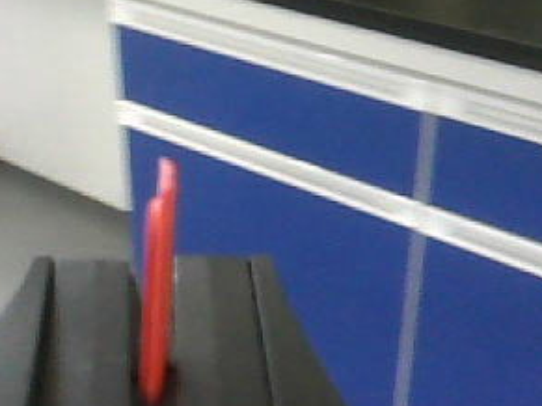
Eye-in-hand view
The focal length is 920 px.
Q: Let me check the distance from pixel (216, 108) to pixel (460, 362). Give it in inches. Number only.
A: 14.6
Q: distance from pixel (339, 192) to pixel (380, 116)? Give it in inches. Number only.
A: 4.4
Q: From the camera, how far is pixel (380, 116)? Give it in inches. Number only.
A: 36.1
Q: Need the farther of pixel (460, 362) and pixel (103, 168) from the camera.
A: pixel (103, 168)
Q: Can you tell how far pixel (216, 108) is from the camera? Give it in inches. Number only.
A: 40.2
